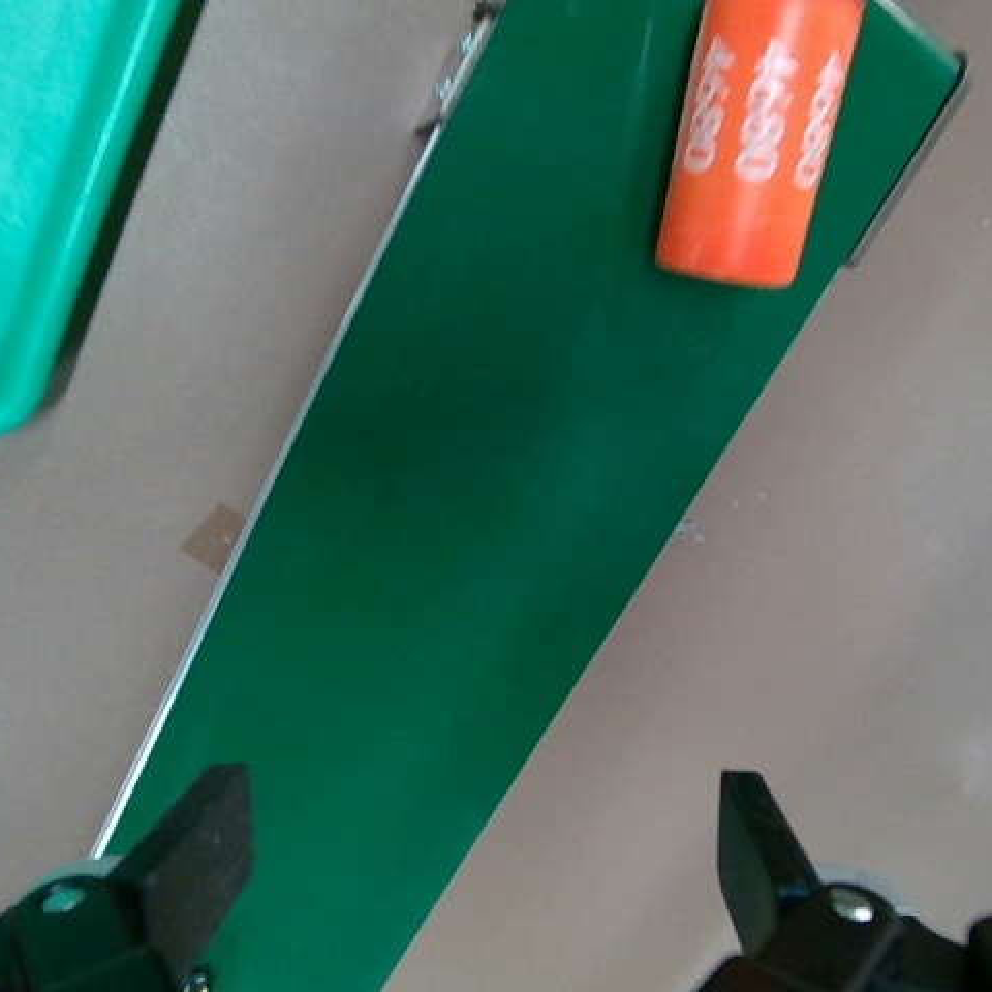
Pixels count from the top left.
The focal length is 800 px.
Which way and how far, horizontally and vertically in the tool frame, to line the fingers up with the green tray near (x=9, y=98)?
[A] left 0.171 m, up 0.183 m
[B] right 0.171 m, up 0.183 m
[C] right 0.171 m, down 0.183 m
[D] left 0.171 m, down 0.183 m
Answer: A
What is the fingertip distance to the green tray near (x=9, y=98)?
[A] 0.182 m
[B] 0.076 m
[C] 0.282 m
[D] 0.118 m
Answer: C
